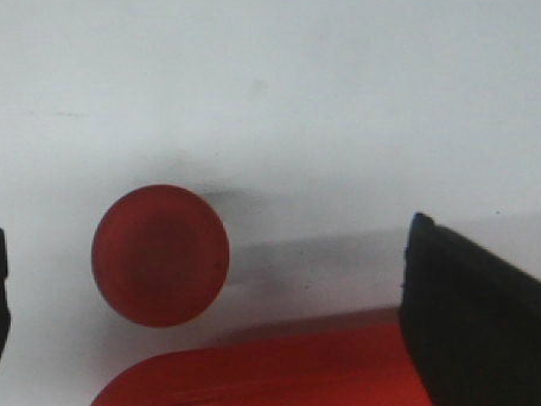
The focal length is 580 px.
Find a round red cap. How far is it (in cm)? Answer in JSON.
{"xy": [160, 257], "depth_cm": 16.2}
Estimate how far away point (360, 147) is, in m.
0.251
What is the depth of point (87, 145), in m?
0.240
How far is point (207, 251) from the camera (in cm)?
16.3
